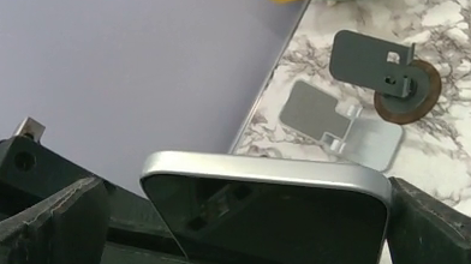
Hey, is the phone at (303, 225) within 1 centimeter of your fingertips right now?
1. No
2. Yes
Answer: 1.
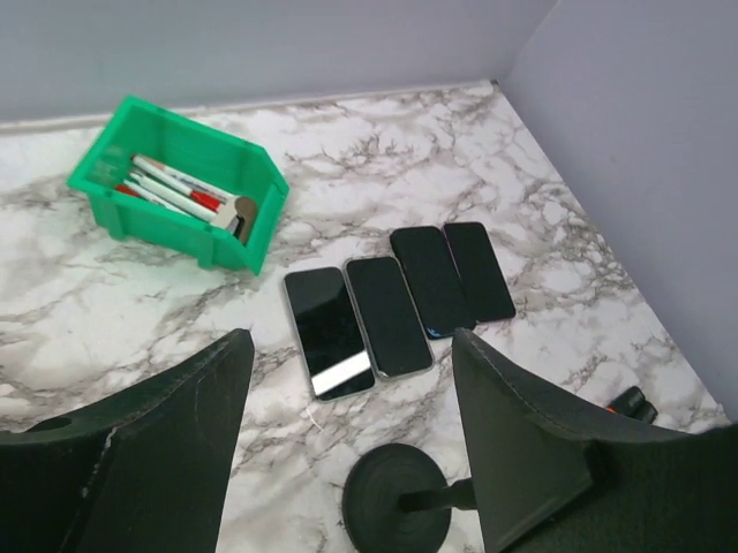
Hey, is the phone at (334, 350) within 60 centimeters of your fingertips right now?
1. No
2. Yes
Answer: 2.
